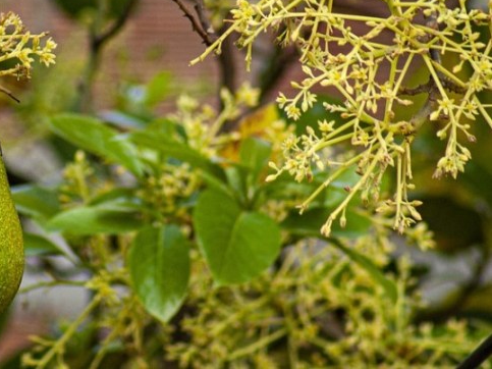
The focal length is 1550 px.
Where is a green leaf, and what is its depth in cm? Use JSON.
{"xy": [234, 239], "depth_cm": 117.9}
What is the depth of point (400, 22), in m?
0.837
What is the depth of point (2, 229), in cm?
86.9
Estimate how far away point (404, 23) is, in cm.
82.9
